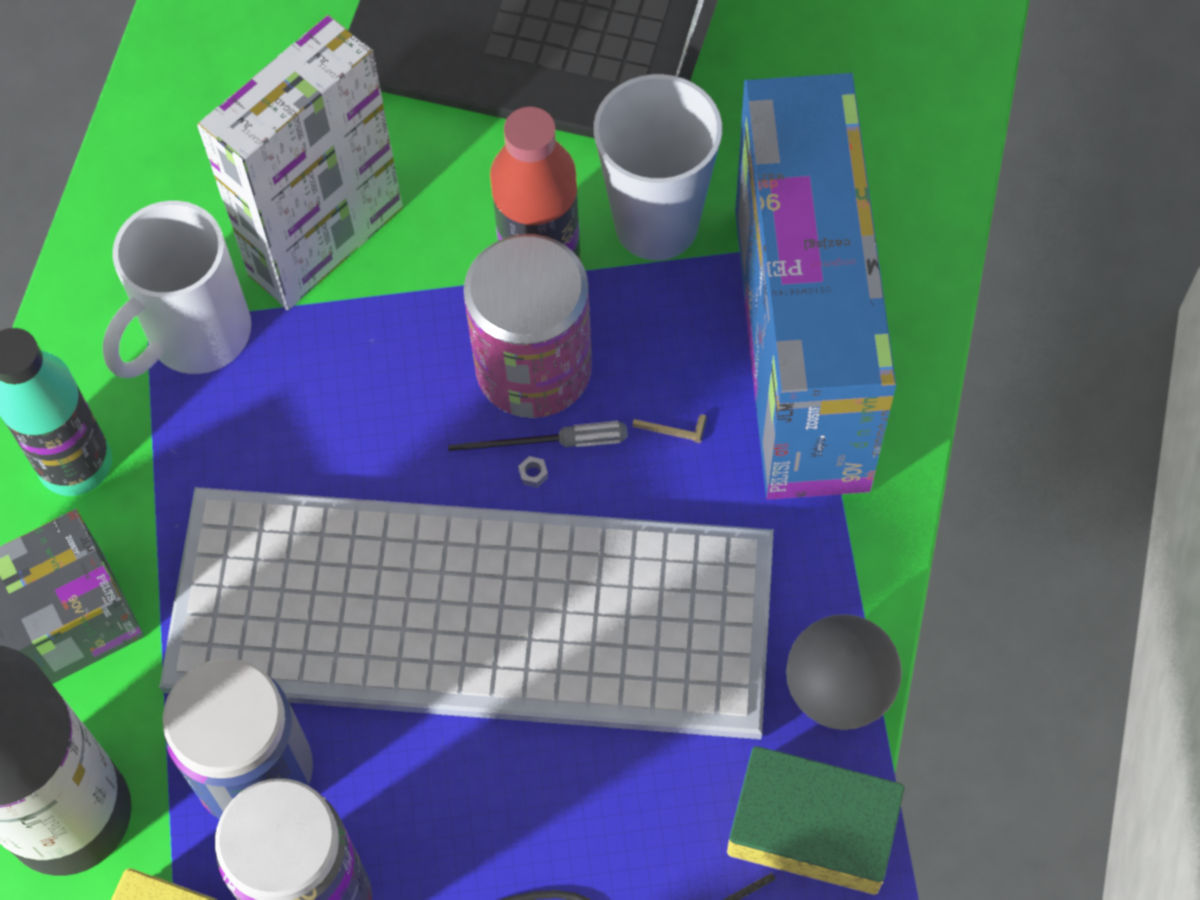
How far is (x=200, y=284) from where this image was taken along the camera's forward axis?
1.302 metres

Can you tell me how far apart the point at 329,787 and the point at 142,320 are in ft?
1.027

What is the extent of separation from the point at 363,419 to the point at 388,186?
0.505 ft

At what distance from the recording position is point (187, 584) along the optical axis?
51.82 inches

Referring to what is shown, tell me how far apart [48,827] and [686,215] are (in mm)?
535

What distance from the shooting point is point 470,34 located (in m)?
1.483

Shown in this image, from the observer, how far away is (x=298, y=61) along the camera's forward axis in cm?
127.3

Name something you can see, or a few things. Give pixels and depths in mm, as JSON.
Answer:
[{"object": "bottle", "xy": [535, 182], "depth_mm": 1292}]

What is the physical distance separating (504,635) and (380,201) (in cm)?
30.6

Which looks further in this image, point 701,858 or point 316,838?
point 701,858

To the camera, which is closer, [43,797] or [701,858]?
[43,797]

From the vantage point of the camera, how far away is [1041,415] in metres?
2.345

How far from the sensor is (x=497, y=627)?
1301mm

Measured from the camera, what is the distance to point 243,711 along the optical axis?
1.181 metres

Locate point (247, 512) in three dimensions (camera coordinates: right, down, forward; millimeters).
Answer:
(-216, 38, 1332)

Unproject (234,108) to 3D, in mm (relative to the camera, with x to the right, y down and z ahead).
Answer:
(-212, -198, 1260)

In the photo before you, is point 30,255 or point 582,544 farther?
point 30,255

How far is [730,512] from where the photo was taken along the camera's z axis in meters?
1.345
